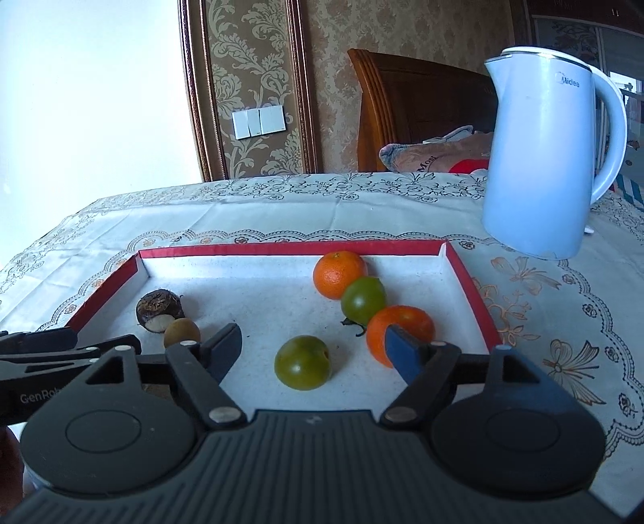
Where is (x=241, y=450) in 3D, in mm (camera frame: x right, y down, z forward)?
(-13, 35, 45)

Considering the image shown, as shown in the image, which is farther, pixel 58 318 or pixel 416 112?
pixel 416 112

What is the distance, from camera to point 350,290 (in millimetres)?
209

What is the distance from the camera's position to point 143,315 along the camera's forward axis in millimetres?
216

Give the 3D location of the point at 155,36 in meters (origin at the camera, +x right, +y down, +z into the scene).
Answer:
(-0.473, -0.658, 0.633)

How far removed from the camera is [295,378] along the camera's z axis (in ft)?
0.529

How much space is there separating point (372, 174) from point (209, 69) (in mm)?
611

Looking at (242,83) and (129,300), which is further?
(242,83)

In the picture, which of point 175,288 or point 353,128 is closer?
point 175,288

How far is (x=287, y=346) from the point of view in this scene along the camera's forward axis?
172 mm

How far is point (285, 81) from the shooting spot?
884mm

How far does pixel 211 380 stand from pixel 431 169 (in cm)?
98.4

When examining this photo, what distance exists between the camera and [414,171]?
0.941 meters

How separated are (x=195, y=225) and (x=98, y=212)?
35.3 cm

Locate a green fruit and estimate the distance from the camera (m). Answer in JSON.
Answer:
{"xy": [363, 299], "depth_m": 0.202}

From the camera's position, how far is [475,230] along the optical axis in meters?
0.332

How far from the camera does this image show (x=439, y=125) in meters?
1.243

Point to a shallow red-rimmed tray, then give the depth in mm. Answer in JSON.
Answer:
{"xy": [413, 285], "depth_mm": 247}

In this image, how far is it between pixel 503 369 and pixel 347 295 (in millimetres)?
141
